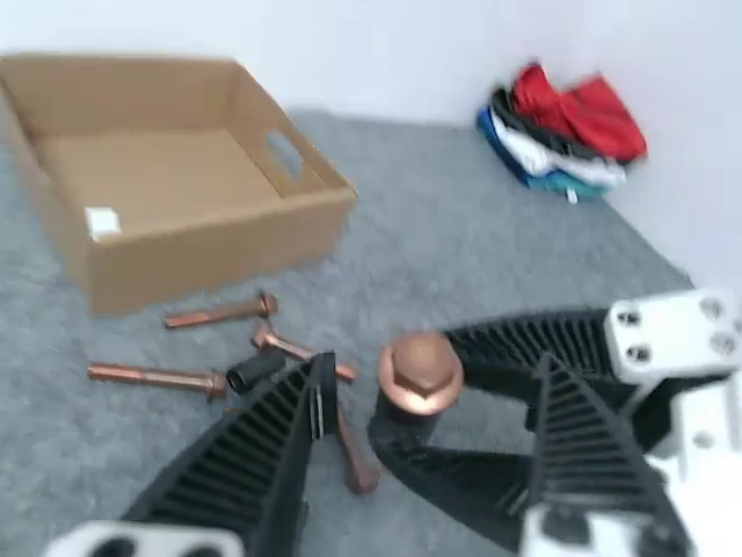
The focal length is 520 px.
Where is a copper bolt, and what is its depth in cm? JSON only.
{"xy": [263, 304], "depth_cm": 36.2}
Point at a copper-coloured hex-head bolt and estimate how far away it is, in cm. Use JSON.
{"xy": [206, 382], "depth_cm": 30.6}
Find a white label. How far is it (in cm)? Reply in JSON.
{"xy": [101, 219], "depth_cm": 37.1}
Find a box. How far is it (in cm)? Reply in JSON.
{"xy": [176, 185], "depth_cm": 42.7}
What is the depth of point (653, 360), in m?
0.13
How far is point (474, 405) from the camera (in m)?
0.39
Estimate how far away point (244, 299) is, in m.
0.38
